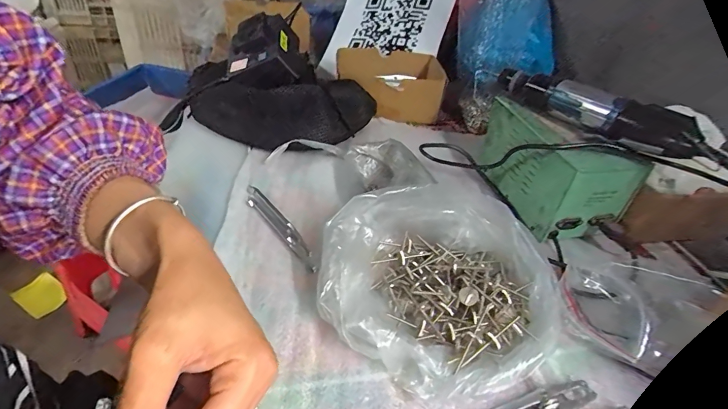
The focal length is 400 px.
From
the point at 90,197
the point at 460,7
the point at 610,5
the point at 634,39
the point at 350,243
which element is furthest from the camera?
the point at 460,7

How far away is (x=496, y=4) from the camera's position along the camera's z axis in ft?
1.70

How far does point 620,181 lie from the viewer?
380 mm

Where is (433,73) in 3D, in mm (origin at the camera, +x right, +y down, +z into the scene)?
(104, -196, 596)

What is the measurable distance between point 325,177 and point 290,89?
0.388 feet

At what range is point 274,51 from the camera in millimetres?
468

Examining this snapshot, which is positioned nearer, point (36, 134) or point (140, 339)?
point (140, 339)

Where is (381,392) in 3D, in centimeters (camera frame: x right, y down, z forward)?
(1.2, 13.1, 27.6)

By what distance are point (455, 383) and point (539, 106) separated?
12.30 inches

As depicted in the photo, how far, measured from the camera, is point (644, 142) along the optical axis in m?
0.36

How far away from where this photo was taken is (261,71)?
48.1 cm

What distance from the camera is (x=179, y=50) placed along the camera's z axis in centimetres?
111.9

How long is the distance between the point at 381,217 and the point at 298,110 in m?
0.20

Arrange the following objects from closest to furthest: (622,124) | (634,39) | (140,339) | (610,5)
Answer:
(140,339), (622,124), (610,5), (634,39)

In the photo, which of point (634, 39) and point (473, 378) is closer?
point (473, 378)

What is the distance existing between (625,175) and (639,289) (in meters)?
0.11

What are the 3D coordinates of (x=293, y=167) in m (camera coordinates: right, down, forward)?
(-0.085, -0.044, 0.478)

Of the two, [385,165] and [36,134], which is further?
[385,165]

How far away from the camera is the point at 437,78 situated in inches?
22.36

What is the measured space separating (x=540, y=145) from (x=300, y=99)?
0.28 m

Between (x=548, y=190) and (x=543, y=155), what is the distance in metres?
0.04

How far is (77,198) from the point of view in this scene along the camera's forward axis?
0.26m

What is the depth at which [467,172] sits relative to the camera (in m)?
0.48
